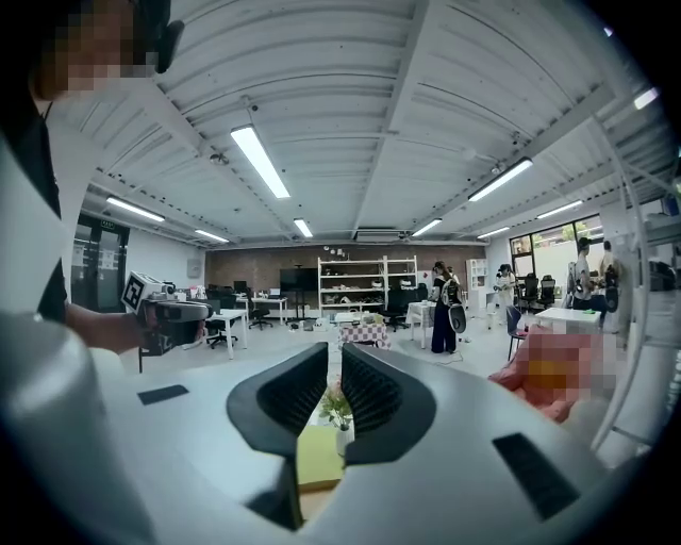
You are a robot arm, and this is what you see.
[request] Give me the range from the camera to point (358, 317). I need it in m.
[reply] 2.46 m
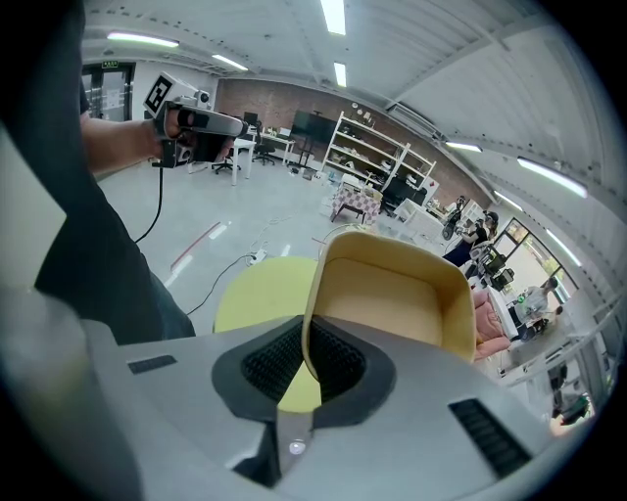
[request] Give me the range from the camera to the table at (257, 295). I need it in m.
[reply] 0.52 m
